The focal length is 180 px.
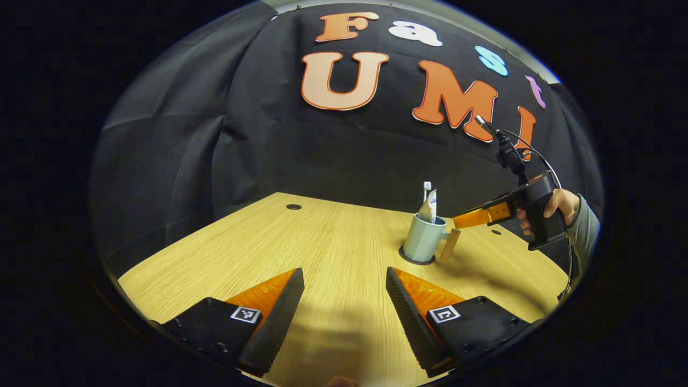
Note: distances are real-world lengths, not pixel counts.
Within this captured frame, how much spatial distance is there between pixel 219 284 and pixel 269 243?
0.168 meters

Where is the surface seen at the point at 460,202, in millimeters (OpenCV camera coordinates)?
(508, 17, 639)

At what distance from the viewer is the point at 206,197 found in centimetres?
51.7

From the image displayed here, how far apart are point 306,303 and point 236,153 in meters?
0.663

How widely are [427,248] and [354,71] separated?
64.8 centimetres

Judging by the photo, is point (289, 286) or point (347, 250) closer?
point (289, 286)

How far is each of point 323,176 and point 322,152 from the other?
100 millimetres

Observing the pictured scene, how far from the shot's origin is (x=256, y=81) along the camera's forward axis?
0.459 metres

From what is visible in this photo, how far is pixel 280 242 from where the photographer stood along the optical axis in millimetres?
353

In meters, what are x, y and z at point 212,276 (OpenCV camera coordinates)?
(-0.219, 0.143, 0.192)

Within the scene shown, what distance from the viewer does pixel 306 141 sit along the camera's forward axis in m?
0.585

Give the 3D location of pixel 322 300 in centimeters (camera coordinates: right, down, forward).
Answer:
(-3.3, 16.8, 21.1)

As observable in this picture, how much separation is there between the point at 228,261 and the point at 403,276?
294 mm

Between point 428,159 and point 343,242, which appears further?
point 428,159

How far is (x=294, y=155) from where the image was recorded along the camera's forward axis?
2.012 feet

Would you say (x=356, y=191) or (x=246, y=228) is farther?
(x=356, y=191)

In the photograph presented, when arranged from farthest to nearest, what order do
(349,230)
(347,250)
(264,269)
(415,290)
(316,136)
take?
(316,136) > (349,230) > (347,250) > (264,269) > (415,290)

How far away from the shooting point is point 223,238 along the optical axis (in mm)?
309

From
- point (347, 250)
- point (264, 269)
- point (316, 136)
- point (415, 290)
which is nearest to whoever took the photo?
point (415, 290)

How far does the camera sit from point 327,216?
529 millimetres

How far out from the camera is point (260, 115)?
53.8 cm

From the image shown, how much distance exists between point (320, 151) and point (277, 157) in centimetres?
17.5

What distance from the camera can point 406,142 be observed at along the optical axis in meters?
0.552
